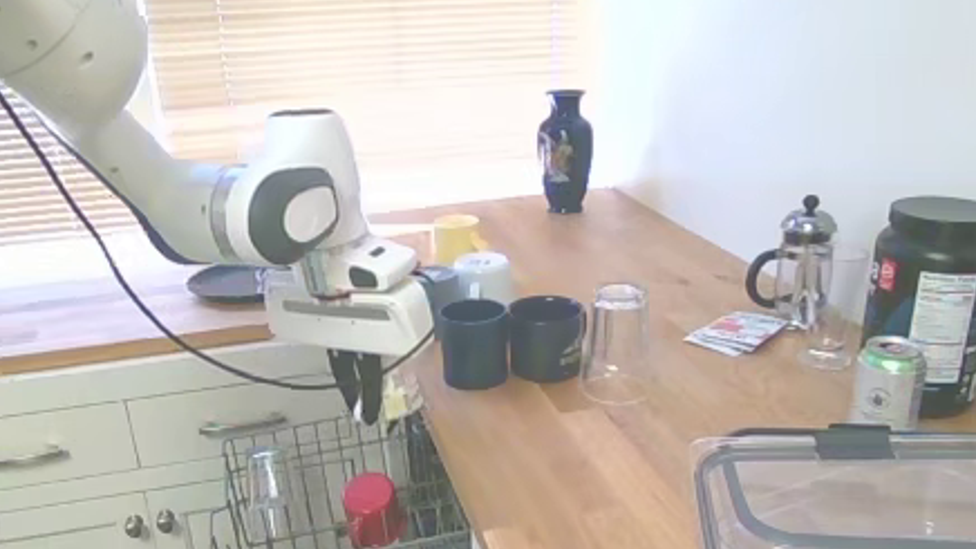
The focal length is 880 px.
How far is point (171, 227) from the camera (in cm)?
82.2
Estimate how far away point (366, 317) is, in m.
0.91
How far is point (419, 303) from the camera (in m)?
0.89
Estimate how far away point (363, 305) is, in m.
0.91
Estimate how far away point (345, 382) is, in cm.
97.7
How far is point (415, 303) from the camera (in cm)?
88.7
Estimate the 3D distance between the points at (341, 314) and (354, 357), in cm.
5.4
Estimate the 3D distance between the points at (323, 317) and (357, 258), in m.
0.10
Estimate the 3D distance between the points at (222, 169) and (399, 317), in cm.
22.0
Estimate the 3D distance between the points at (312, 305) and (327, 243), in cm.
10.0
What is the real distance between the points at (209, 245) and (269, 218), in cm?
7.6
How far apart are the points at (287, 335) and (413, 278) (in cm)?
17.4
